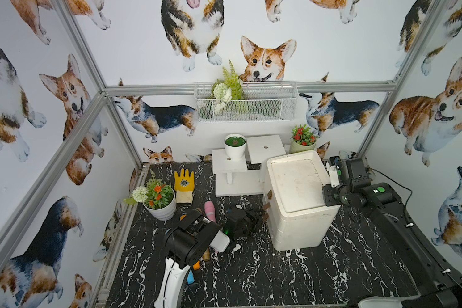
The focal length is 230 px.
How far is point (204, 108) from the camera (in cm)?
89.7
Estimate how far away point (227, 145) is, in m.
0.968
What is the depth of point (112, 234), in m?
1.006
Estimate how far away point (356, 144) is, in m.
1.195
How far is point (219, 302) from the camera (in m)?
0.806
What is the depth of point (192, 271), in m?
0.859
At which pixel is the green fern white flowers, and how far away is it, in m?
(227, 94), 0.821 m
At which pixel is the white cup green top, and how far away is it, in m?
(235, 144), 0.982 m
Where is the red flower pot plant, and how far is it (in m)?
(304, 139), 0.947 m
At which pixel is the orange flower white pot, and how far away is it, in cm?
(157, 198), 91.7 cm
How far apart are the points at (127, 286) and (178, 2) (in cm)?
99.0
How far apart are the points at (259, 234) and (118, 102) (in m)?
0.833
